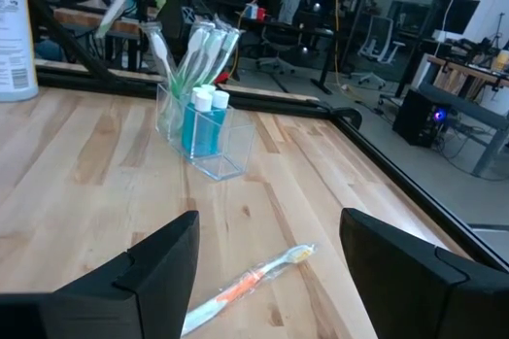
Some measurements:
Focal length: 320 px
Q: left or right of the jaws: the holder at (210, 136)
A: The holder? left.
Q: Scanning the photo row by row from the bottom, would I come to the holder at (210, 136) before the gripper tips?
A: No.
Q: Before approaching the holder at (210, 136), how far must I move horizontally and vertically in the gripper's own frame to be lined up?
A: You'd move 6.3 cm left and 5.8 cm down.
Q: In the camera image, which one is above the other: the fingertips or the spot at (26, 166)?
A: In the camera image, the spot at (26, 166) is above the fingertips.
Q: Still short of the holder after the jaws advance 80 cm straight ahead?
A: No.
